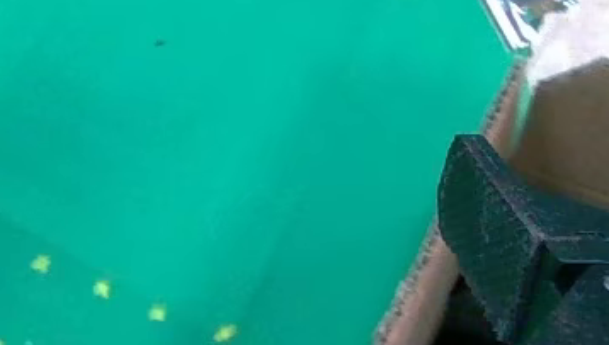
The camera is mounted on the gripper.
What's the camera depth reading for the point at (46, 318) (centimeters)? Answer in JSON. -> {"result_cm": 55.7}
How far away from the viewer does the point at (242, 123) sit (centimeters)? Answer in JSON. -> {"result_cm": 57.0}
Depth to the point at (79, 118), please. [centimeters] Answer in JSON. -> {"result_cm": 59.6}
